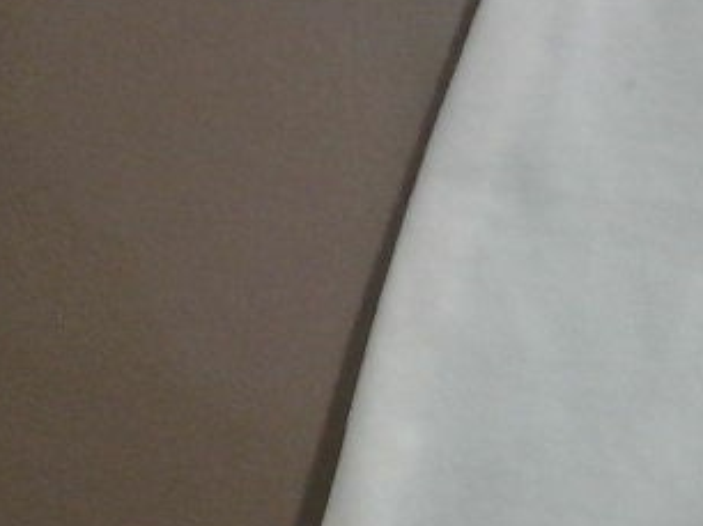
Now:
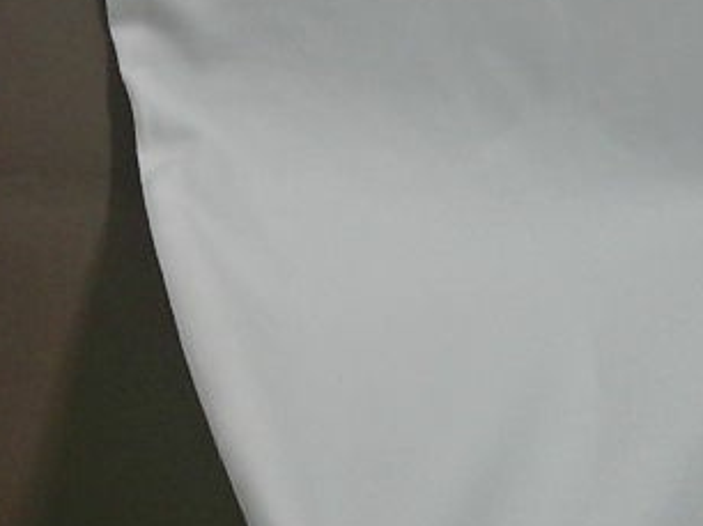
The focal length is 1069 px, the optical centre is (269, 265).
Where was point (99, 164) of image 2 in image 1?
out of view
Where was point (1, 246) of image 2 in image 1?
out of view
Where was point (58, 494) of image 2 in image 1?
out of view
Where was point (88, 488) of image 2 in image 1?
out of view
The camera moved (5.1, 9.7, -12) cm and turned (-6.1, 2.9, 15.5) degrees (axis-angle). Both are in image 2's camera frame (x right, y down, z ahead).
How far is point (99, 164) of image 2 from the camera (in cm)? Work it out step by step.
Same point in image 1: out of view, so can't triangulate
Depth ~ 28.6 cm
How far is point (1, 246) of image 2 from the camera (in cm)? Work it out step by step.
Same point in image 1: out of view, so can't triangulate
Depth ~ 28.6 cm
